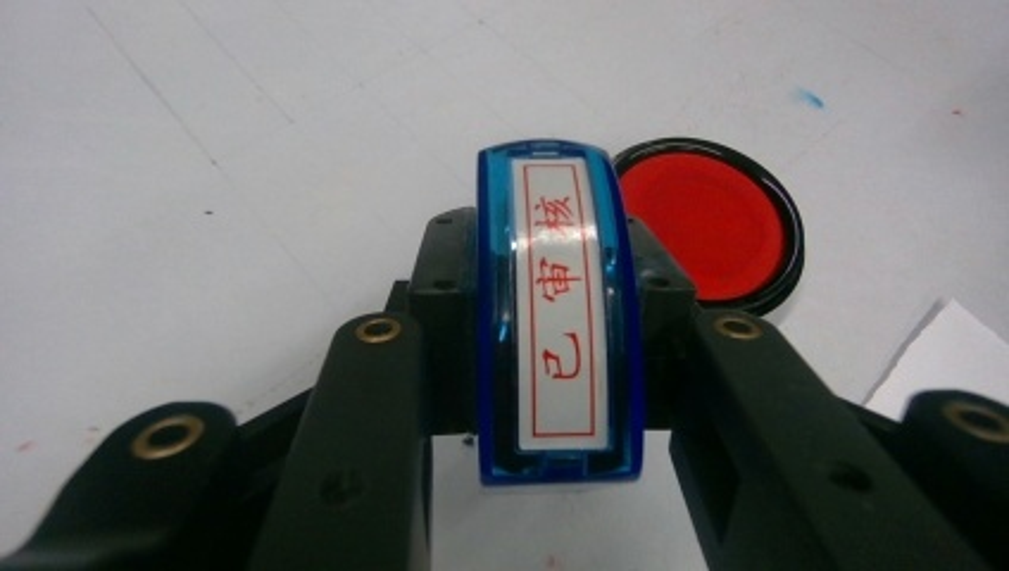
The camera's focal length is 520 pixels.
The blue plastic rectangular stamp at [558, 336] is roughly 1.0 in across.
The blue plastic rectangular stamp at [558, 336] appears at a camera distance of 3.2 in.
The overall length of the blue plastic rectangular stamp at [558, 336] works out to 2.3 in.
